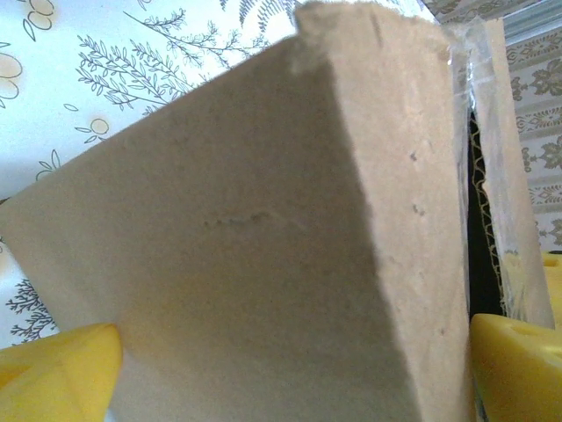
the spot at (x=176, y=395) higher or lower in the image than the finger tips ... lower
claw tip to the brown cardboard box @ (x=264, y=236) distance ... 2.0 inches
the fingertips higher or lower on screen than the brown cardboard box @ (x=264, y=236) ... lower
